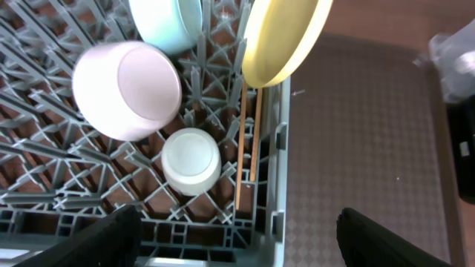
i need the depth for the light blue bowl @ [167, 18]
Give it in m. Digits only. 0.27
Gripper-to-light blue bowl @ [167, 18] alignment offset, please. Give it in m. 0.08 left, then 0.07 up
